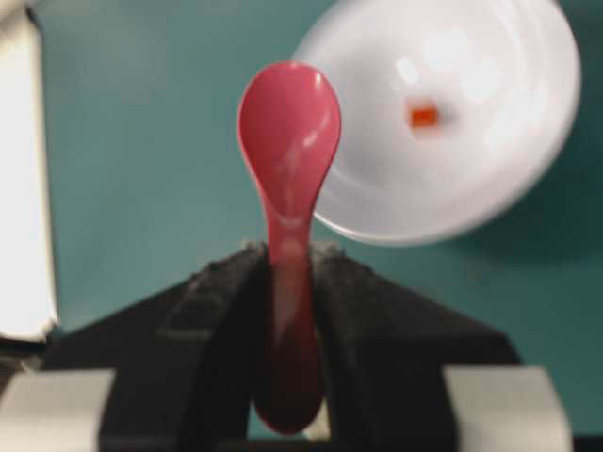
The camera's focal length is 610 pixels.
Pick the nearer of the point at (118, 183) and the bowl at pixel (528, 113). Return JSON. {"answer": "bowl at pixel (528, 113)"}
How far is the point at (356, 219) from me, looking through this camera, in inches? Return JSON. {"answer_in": 12.5}
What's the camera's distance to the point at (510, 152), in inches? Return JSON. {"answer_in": 12.6}
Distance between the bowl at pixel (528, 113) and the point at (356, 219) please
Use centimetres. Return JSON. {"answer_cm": 10.5}
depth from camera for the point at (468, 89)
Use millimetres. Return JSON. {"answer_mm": 352}
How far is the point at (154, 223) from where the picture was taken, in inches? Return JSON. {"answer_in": 18.4}
